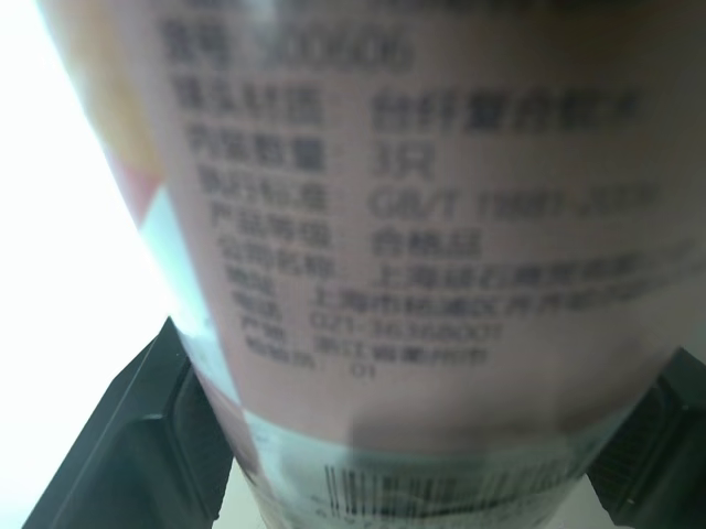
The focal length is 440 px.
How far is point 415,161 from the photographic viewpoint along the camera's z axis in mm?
35

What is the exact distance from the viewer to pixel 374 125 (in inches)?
1.35

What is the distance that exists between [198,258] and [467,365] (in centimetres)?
3.1

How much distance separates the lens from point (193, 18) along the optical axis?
3.3 centimetres

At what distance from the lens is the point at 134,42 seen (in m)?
0.04

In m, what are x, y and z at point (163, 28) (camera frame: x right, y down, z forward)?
(-0.015, -0.019, 0.035)

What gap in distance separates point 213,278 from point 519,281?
31mm

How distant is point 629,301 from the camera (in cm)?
4.4

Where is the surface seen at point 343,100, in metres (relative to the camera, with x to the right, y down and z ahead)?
(-0.001, -0.013, 0.034)

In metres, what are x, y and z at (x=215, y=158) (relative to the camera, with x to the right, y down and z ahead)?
(-0.013, -0.010, 0.039)

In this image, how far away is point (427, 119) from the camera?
3.4 cm

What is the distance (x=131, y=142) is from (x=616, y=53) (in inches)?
1.68

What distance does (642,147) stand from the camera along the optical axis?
0.115 ft

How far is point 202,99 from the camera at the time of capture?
0.119 ft

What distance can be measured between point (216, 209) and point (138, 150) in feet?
0.03

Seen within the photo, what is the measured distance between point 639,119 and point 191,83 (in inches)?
1.43

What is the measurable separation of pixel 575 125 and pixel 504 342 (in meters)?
0.02

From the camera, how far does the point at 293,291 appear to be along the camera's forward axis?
0.143 ft
